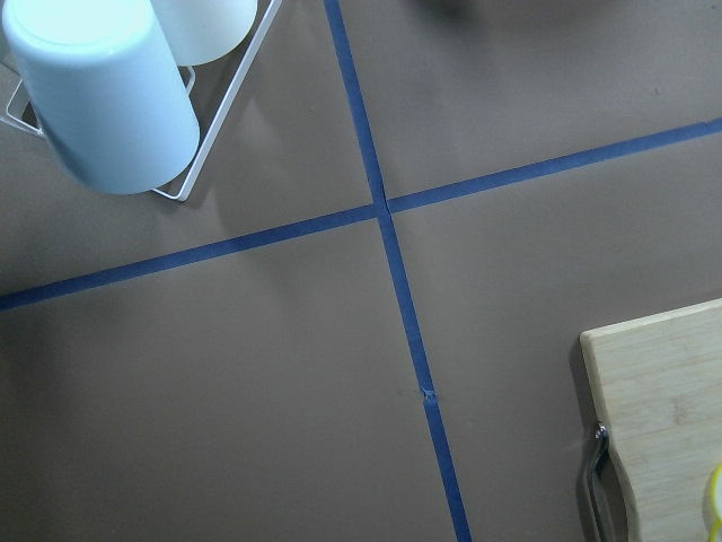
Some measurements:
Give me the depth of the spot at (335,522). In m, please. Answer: Roughly 0.401 m.
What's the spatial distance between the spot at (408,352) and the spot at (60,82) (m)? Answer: About 0.279 m apart.
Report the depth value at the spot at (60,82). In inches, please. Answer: Estimated at 9.4 in.
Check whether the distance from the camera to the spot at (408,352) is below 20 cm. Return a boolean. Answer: False
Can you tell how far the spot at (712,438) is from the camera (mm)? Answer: The spot at (712,438) sits about 389 mm away.
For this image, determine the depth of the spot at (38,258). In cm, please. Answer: It's 40.0 cm away.
